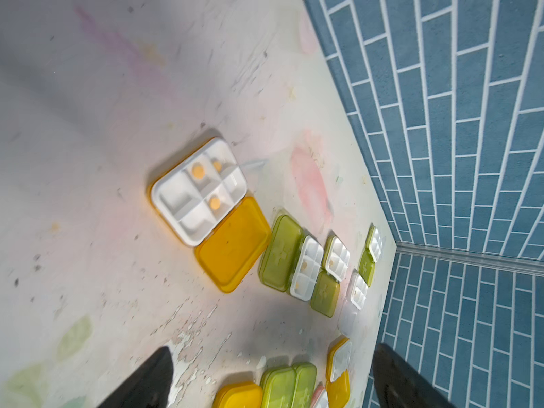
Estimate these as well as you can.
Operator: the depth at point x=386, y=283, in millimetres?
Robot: 821 millimetres
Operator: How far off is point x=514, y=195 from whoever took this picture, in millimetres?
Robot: 528 millimetres
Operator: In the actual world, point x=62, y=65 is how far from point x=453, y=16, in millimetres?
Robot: 451 millimetres
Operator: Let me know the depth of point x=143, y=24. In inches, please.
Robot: 7.6 inches
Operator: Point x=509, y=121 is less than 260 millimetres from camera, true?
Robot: no
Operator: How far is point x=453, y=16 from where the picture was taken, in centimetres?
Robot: 32.9 centimetres
